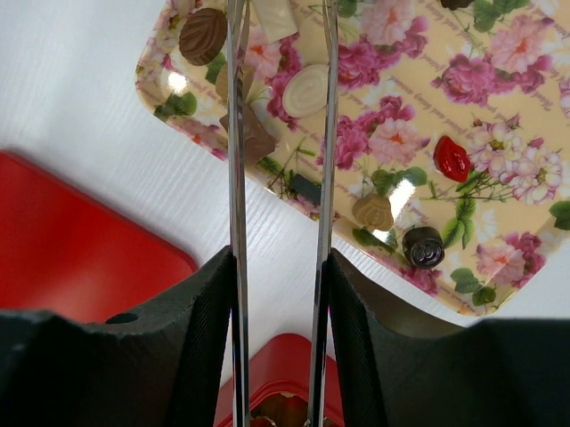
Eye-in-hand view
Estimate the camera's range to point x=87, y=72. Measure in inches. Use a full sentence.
The camera is separated from point x=87, y=72 by 9.2 in.

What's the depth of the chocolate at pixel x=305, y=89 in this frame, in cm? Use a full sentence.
The estimated depth of the chocolate at pixel x=305, y=89 from the camera is 21.2 cm.

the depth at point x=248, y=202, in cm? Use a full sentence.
Point x=248, y=202 sits 25.2 cm from the camera.

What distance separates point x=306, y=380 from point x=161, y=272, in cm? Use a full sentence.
The 3D distance between point x=306, y=380 and point x=161, y=272 comes to 13.5 cm.

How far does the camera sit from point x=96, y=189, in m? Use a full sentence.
Point x=96, y=189 appears at a camera distance of 0.258 m.

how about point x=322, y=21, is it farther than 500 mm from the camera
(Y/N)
N

